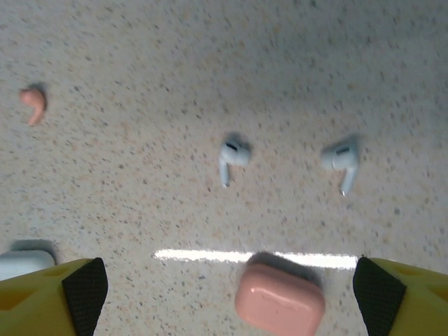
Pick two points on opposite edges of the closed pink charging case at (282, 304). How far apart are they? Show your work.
Real size ~ 5.8 cm
Edges: (238, 287), (321, 319)
Size in pixels = sqrt((321 - 238)**2 + (319 - 287)**2) = 89 px
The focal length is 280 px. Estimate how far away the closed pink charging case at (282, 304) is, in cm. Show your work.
Depth = focal length * real size / size in pixels = 280 * 5.8 / 89 = 18.2 cm
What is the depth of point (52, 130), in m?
0.236
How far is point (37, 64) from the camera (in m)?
0.231
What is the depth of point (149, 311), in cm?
23.4
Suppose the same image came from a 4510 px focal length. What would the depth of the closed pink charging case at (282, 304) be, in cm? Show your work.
Depth = focal length * real size / size in pixels = 4510 * 5.8 / 89 = 293.9 cm
